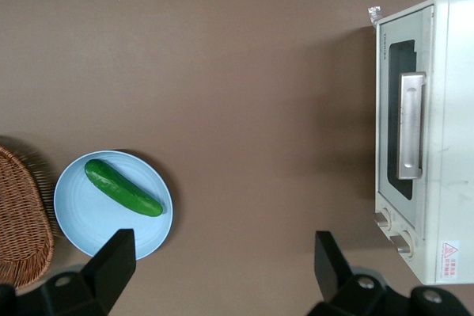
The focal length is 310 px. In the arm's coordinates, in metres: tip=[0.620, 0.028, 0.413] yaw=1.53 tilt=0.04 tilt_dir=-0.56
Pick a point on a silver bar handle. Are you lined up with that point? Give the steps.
Silver bar handle: pixel (412, 82)
Where the gripper would land: (249, 119)
Gap right in the picture ≈ 0.201 m
Gap up in the picture ≈ 0.066 m
Picture right, in the arm's axes = (cos(yaw), sin(yaw)) = (cos(1.53), sin(1.53)) = (0.041, 0.999)
Picture up, in the arm's axes = (-sin(yaw), cos(yaw)) = (-0.999, 0.041)
Move = gap right × picture right + gap up × picture up = 0.201 × (0.041, 0.999) + 0.066 × (-0.999, 0.041) = (-0.058, 0.204) m
Goal = tip + move = (0.620, 0.028) + (-0.058, 0.204) = (0.562, 0.232) m
Length of the move = √((-0.058)² + 0.204²) = 0.212 m
Lined up (within 0.02 m)? 0.212 ≥ 0.02, so no
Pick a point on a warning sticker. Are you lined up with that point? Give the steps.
Warning sticker: pixel (449, 246)
Where the gripper would land: (249, 119)
Gap right in the picture ≈ 0.252 m
Gap up in the picture ≈ -0.138 m
Picture right, in the arm's axes = (cos(yaw), sin(yaw)) = (cos(1.53), sin(1.53)) = (0.041, 0.999)
Picture up, in the arm's axes = (-sin(yaw), cos(yaw)) = (-0.999, 0.041)
Move = gap right × picture right + gap up × picture up = 0.252 × (0.041, 0.999) + (-0.138) × (-0.999, 0.041) = (0.148, 0.246) m
Goal = tip + move = (0.620, 0.028) + (0.148, 0.246) = (0.768, 0.274) m
Length of the move = √(0.148² + 0.246²) = 0.287 m
Lined up (within 0.02 m)? 0.287 ≥ 0.02, so no
